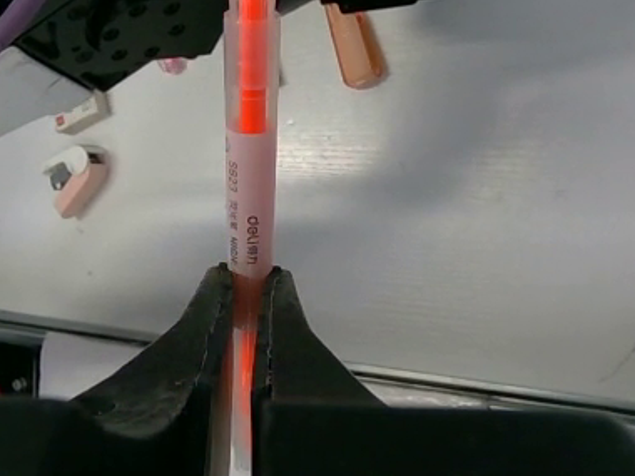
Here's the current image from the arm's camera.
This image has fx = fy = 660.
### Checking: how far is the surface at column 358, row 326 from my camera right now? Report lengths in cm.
roughly 47 centimetres

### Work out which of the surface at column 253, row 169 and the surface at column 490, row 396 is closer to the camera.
the surface at column 253, row 169

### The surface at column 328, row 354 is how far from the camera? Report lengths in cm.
roughly 10 centimetres

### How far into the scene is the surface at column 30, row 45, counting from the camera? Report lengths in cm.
roughly 21 centimetres

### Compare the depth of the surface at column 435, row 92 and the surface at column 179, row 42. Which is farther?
the surface at column 435, row 92

